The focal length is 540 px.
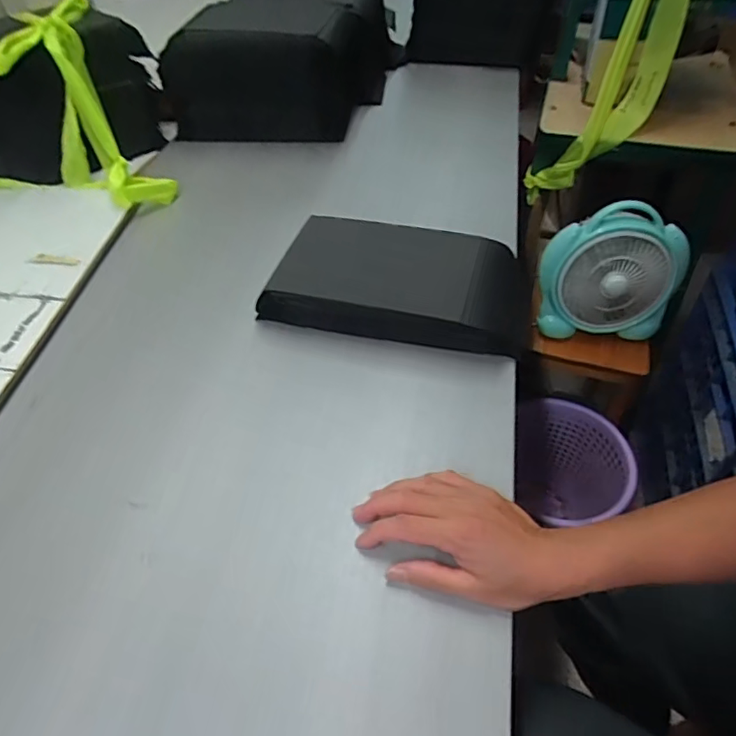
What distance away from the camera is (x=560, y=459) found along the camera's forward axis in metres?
1.21

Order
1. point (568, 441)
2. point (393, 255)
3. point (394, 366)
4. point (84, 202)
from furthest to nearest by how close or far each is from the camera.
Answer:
point (568, 441)
point (84, 202)
point (393, 255)
point (394, 366)

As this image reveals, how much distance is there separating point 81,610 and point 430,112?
106.5cm

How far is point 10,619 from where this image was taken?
16.66 inches

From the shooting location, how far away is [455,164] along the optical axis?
4.005 feet

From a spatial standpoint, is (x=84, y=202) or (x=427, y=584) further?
(x=84, y=202)

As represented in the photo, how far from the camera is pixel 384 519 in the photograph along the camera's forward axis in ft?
1.38

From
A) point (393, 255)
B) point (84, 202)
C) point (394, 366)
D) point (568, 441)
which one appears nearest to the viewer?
point (394, 366)

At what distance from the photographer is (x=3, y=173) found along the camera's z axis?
78.6 cm

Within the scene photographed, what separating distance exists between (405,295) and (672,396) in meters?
0.84

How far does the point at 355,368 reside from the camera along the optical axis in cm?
56.2

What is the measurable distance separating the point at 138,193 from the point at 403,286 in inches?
15.49

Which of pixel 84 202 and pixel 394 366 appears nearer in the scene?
pixel 394 366

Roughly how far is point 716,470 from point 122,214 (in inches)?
41.36

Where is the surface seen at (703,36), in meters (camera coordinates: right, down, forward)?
(0.571, -0.564, 0.913)

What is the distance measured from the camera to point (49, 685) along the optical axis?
416 mm

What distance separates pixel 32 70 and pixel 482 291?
0.66 metres

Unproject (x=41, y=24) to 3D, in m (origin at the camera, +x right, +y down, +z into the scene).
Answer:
(-0.438, -0.461, 0.720)

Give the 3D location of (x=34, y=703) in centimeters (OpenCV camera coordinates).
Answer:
(-25.3, 25.4, 40.7)

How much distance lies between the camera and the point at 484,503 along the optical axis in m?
0.42

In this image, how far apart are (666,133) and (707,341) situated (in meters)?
0.49

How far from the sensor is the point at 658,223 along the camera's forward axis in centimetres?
87.3

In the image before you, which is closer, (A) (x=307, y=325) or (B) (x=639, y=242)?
(A) (x=307, y=325)
